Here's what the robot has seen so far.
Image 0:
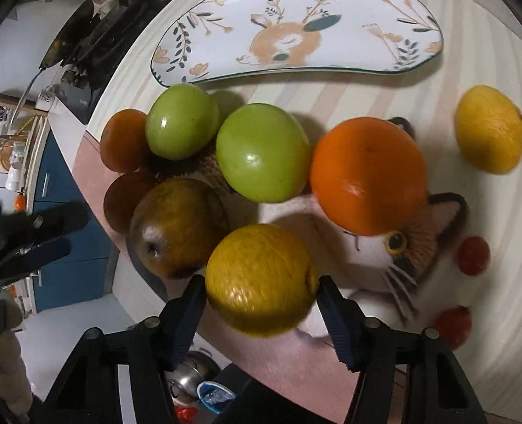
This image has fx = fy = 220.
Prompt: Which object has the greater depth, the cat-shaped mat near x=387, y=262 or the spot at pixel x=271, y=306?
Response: The cat-shaped mat near x=387, y=262

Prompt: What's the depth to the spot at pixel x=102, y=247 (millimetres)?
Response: Approx. 1193 millimetres

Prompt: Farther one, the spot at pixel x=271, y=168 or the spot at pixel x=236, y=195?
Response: The spot at pixel x=236, y=195

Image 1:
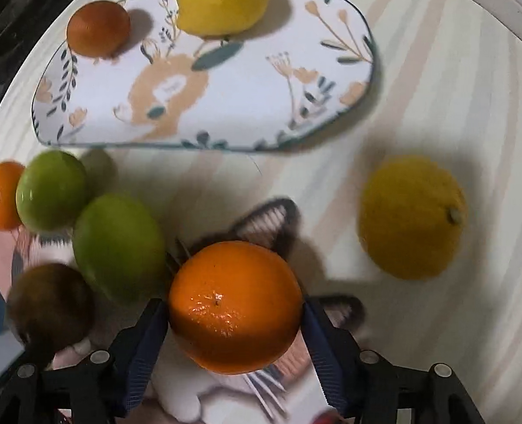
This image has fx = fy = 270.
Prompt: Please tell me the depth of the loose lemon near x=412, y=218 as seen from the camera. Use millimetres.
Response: Approx. 93 millimetres

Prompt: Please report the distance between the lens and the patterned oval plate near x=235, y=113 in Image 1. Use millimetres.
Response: Approx. 155 millimetres

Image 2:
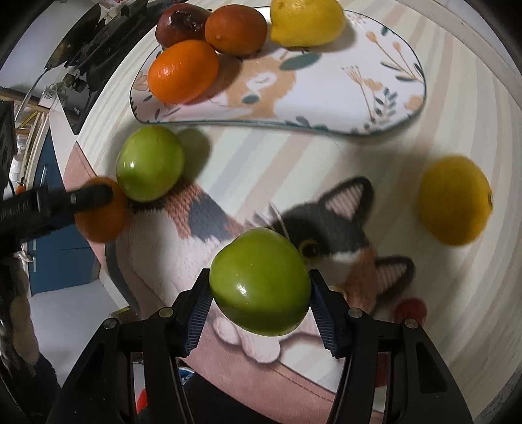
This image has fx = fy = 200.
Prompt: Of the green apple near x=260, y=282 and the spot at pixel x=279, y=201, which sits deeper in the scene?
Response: The spot at pixel x=279, y=201

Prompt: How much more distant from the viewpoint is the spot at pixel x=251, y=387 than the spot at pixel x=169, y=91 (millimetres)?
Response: Approx. 22 millimetres

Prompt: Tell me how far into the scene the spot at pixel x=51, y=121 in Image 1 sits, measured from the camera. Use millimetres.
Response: Approx. 169 millimetres

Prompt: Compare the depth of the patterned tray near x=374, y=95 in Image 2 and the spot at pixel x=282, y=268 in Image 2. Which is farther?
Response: The patterned tray near x=374, y=95 in Image 2

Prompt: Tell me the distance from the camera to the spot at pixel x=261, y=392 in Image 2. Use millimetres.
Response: Approx. 140 millimetres

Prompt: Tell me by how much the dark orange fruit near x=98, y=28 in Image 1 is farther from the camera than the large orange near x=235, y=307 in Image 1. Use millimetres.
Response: Approx. 49 millimetres

